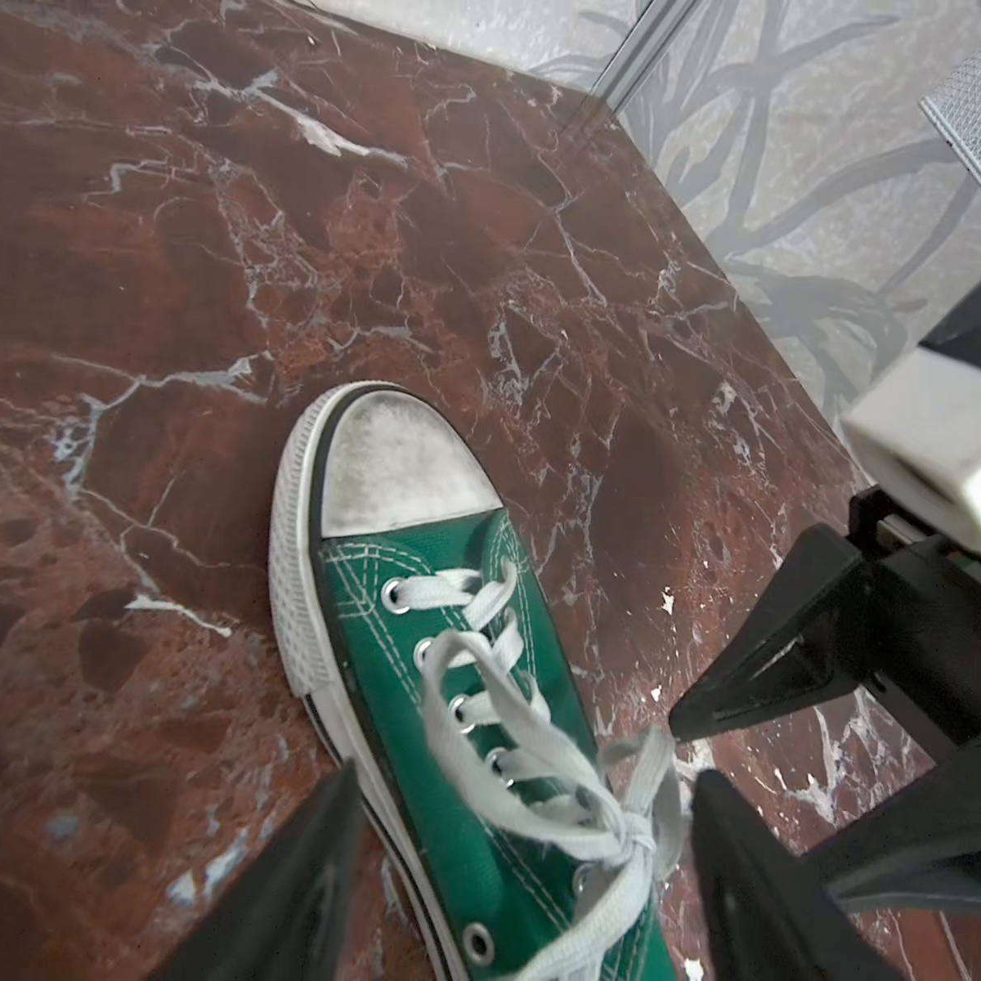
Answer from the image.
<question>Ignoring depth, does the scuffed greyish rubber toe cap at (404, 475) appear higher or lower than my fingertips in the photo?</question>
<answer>Higher</answer>
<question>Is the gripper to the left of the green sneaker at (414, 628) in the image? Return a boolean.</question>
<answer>False</answer>
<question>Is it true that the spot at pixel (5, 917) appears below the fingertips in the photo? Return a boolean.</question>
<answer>True</answer>
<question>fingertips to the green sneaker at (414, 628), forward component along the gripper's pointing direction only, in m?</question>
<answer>About 0.061 m</answer>
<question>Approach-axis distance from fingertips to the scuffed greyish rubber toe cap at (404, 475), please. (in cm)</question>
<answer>About 9.6 cm</answer>
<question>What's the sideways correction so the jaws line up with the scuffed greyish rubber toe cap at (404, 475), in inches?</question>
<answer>1.4 in to the left</answer>
